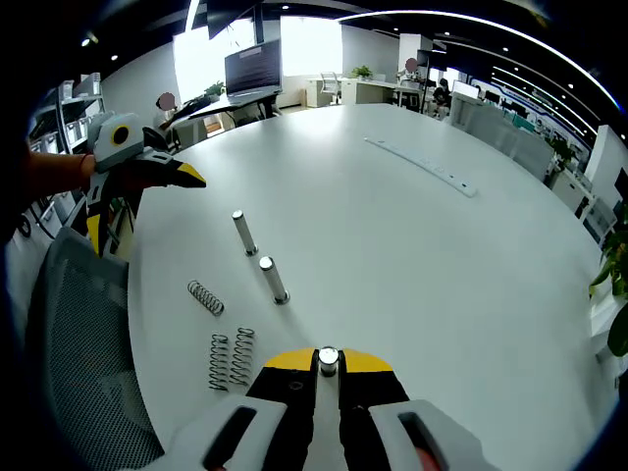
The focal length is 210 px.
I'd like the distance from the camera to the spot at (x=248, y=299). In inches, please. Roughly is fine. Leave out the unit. 8
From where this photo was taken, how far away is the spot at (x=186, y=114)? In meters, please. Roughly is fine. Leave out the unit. 1.64
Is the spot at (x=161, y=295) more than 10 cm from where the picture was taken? Yes.
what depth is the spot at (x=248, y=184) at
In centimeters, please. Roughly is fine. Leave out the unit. 34
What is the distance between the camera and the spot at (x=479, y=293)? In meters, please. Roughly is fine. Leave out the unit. 0.19
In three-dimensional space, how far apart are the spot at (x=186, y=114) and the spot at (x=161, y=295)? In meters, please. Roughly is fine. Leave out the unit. 2.60
